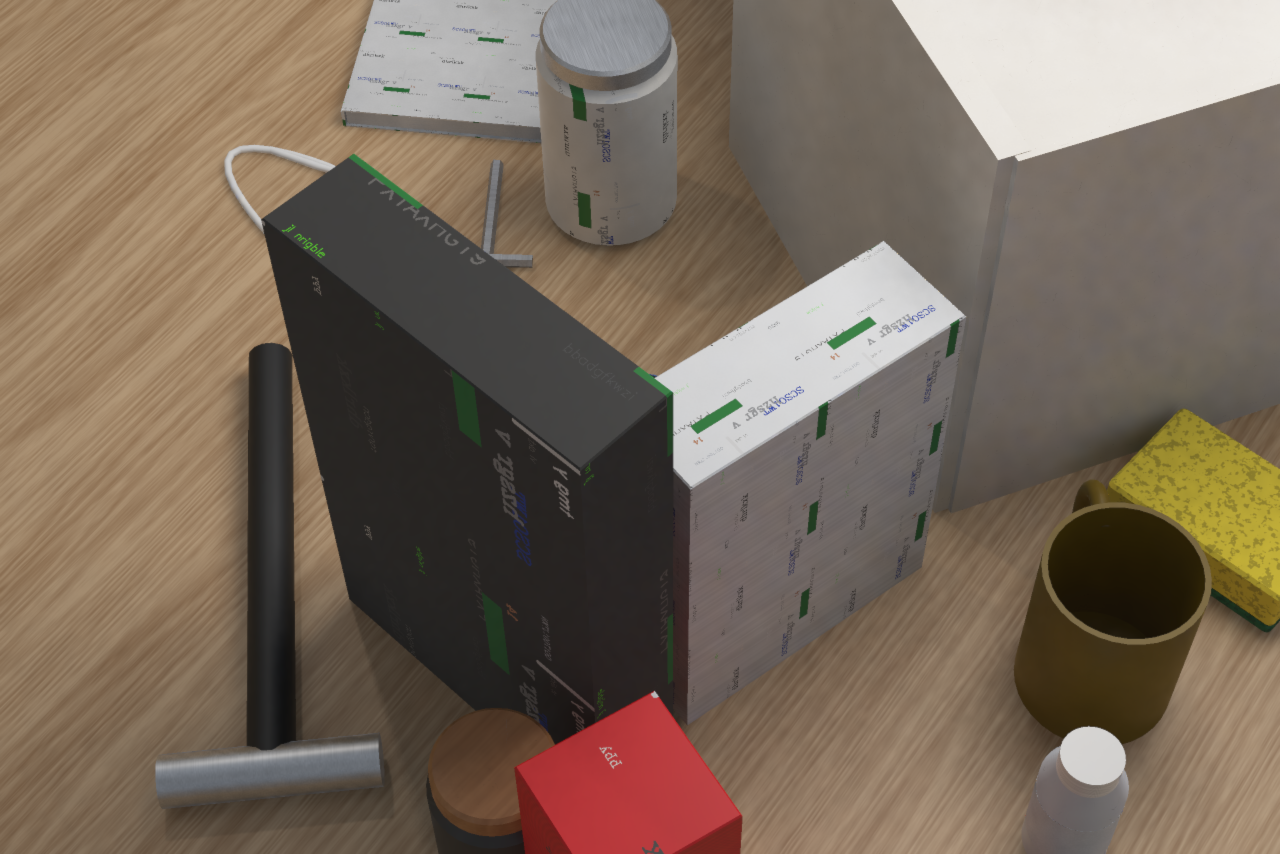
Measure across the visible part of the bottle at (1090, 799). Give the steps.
Real size ~ 4.1 cm
Endpoints: (1035, 782), (1122, 809)
Size in pixels = sqrt((1122 - 1035)**2 + (809 - 782)**2) = 91 px
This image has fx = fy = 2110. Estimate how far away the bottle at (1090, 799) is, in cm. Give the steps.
Depth = focal length * real size / size in pixels = 2110 * 4.1 / 91 = 95.1 cm
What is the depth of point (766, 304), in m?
1.246
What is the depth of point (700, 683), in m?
1.054
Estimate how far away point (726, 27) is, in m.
1.386
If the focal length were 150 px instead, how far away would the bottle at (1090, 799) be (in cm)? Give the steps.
Depth = focal length * real size / size in pixels = 150 * 4.1 / 91 = 6.8 cm
